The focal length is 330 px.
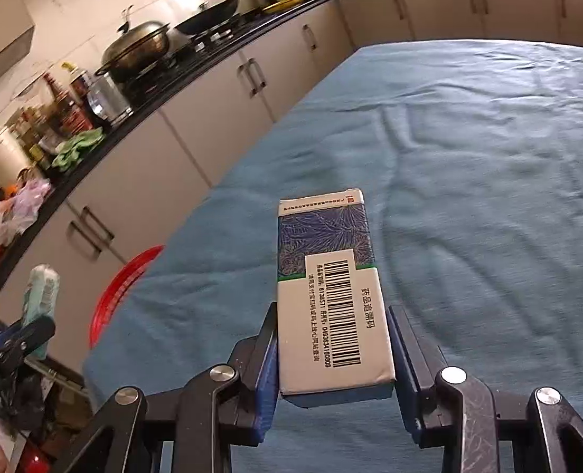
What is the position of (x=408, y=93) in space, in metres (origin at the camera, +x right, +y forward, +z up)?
(0.146, 0.367, 0.185)

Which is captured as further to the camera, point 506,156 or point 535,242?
point 506,156

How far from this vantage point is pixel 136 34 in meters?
0.91

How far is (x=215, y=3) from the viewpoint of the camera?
1.21 m

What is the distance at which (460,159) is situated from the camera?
0.25 m

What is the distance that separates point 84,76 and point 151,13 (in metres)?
0.64

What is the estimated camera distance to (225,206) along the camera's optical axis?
1.132ft

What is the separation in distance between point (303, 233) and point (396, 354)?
0.05m

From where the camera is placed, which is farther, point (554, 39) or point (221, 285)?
point (554, 39)

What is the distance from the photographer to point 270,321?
0.10 m

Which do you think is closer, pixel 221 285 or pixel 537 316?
pixel 537 316

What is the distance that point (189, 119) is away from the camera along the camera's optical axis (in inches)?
38.04

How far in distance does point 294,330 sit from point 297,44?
4.675 ft

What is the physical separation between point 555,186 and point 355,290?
8.40 inches

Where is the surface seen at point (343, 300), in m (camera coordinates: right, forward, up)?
(0.016, 0.098, -0.020)

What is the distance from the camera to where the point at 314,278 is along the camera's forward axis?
0.10 m

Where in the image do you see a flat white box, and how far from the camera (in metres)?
(334, 300), 0.099 metres

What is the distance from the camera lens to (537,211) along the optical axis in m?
0.19
